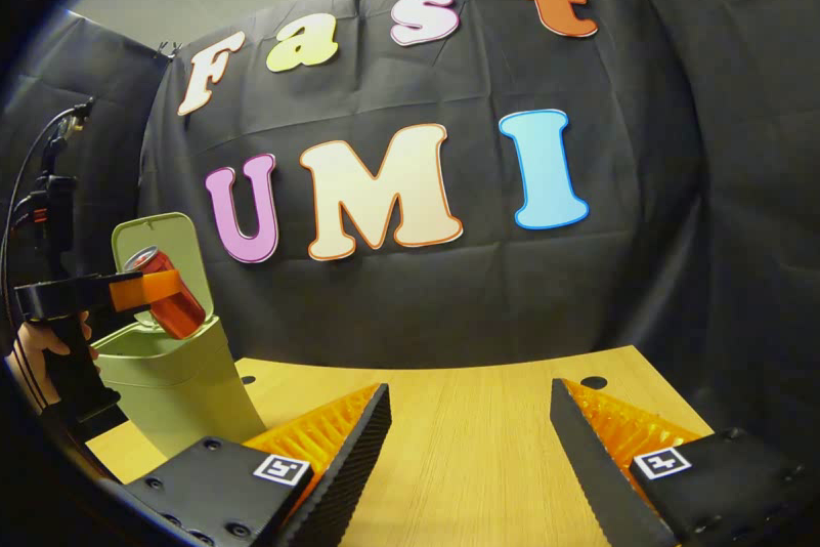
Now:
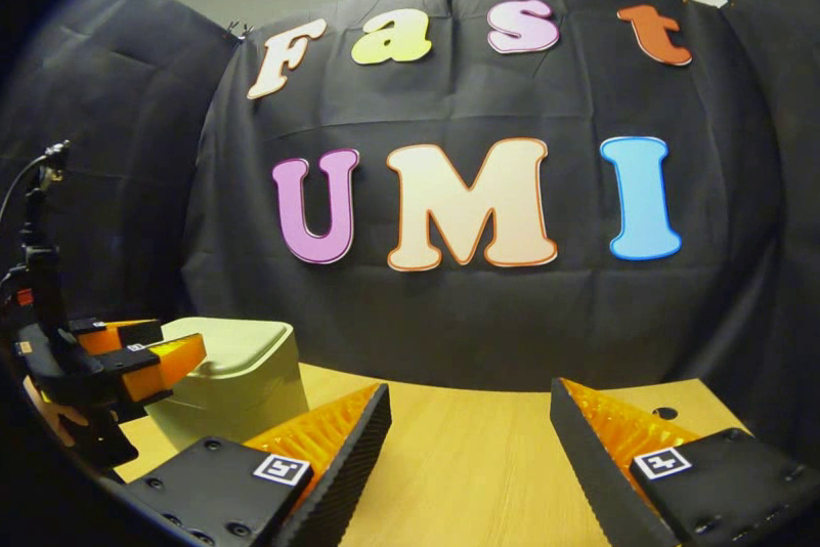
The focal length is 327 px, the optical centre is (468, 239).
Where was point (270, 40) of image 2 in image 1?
[196, 56]
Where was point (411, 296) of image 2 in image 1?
[335, 284]
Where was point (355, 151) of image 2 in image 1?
[271, 154]
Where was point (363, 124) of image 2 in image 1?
[279, 128]
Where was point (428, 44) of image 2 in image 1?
[335, 46]
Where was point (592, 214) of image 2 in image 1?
[494, 189]
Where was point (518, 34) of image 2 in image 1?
[419, 25]
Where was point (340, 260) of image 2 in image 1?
[271, 257]
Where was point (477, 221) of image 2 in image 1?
[385, 207]
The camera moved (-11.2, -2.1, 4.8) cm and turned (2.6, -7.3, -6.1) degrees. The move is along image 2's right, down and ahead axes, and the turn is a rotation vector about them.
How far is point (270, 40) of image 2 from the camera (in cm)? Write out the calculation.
Match in image 1: (196, 56)
Lens distortion: too large to triangulate
Depth ≈ 82.0 cm
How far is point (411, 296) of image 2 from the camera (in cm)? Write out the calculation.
Match in image 1: (335, 284)
Lens distortion: too large to triangulate
Depth ≈ 75.4 cm
